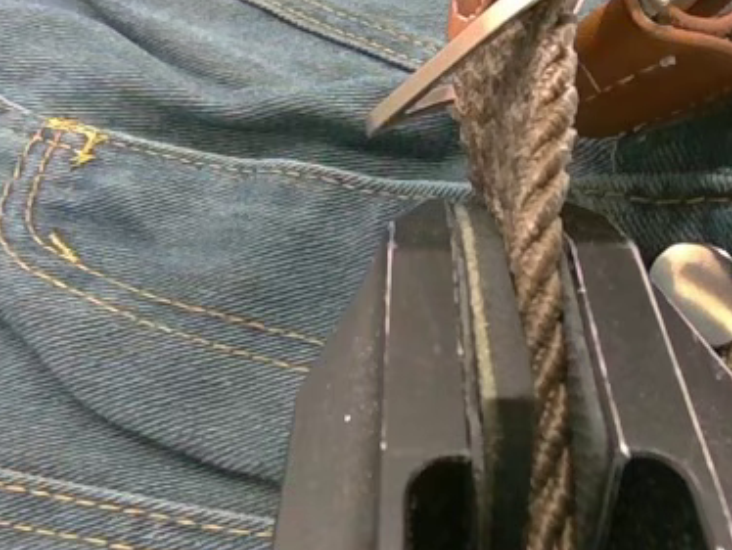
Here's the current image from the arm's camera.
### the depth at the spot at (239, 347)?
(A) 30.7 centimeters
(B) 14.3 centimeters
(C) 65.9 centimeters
(B) 14.3 centimeters

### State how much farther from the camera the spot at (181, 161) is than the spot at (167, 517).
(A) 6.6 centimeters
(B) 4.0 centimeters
(B) 4.0 centimeters

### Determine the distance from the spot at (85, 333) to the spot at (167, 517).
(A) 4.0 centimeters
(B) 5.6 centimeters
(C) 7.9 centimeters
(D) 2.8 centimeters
(A) 4.0 centimeters

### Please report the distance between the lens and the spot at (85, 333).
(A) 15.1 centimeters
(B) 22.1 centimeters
(A) 15.1 centimeters

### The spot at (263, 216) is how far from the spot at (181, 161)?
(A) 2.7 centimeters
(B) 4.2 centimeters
(A) 2.7 centimeters

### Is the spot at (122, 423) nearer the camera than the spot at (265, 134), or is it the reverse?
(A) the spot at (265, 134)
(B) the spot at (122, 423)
(B) the spot at (122, 423)

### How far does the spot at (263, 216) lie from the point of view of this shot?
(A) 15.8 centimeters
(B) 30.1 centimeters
(A) 15.8 centimeters

